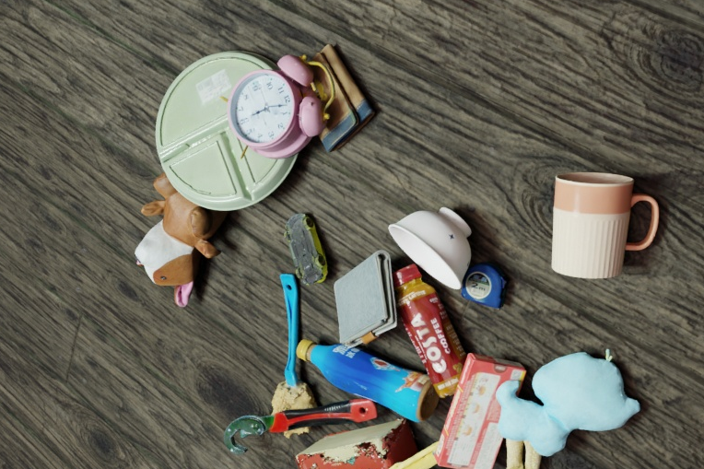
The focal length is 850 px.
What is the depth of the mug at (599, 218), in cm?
94.5
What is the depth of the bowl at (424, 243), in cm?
105.8
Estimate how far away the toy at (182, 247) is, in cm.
129.6
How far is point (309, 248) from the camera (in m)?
1.19
